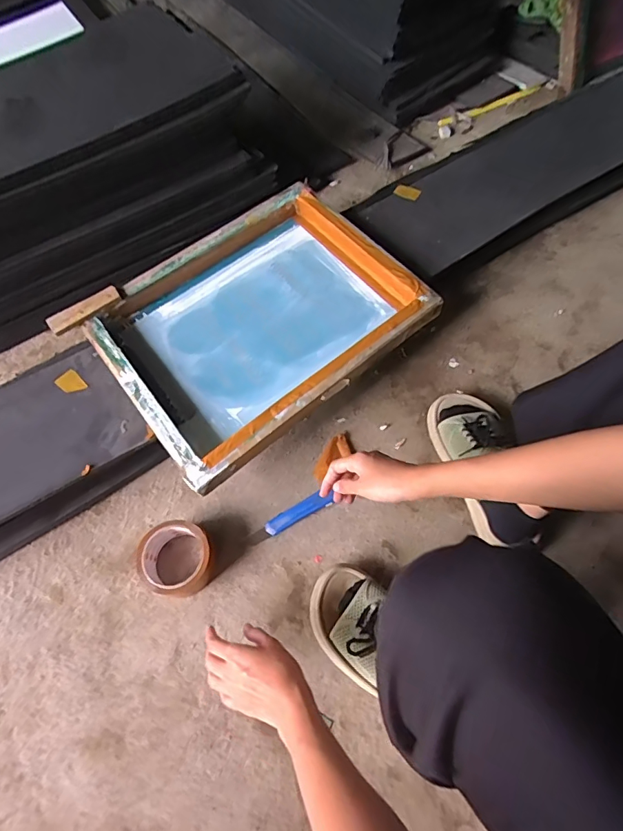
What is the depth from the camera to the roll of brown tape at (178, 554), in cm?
61.9
